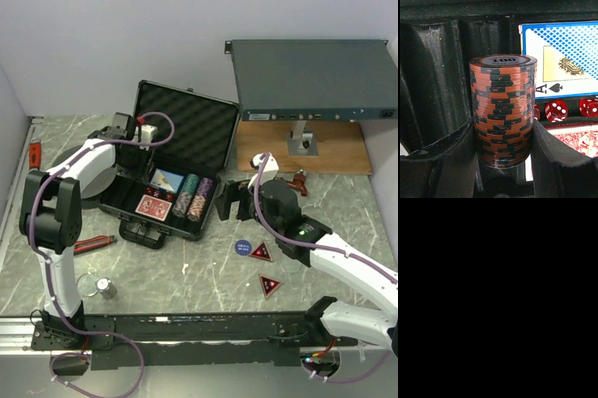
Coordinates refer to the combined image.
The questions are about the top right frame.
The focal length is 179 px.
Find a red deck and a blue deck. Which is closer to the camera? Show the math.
Red deck: at (583, 138), depth ~ 19.0 cm
Blue deck: at (583, 54), depth ~ 15.3 cm
Compare the depths: 15.3 < 19.0
Closer to the camera: blue deck
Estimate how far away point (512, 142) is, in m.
0.105
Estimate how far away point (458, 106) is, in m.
0.171
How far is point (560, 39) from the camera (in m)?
0.146
